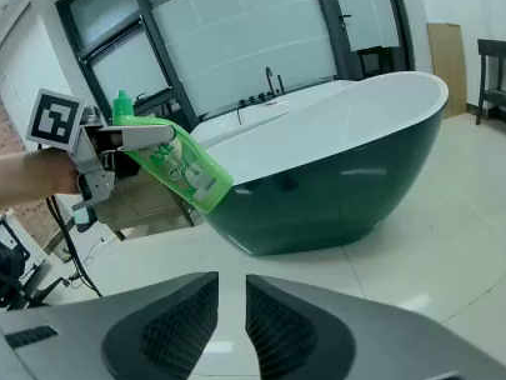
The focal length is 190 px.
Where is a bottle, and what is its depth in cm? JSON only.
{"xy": [169, 164], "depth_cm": 27.5}
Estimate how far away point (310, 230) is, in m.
0.73
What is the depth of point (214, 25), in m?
1.40
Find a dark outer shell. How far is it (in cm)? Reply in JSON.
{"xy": [376, 154], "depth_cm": 47.7}
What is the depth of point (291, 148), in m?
1.06
